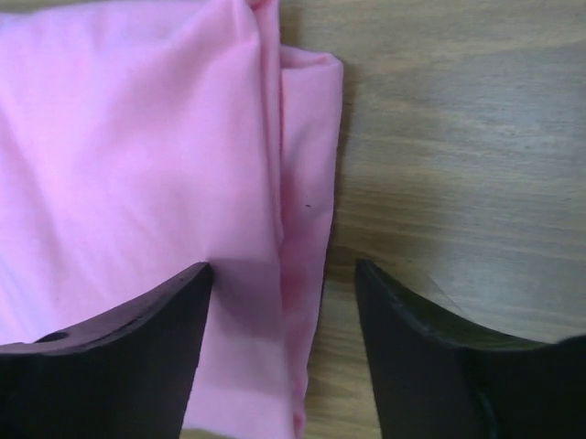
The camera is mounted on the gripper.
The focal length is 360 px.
- the salmon-pink shirt @ column 137, row 165 distance to camera: 0.147 m
- the spot at column 486, row 338 → the salmon-pink shirt @ column 137, row 165 length: 0.136 m
- the spot at column 486, row 338 vs the spot at column 323, row 190 nearer: the spot at column 486, row 338
- the spot at column 423, row 398 depth: 0.073 m
- direct distance the spot at column 164, row 166–the spot at column 342, row 271: 0.088 m
- more distant of the spot at column 342, row 271 / the spot at column 413, row 109: the spot at column 342, row 271
- the spot at column 413, row 108 distance from viewpoint: 0.138 m
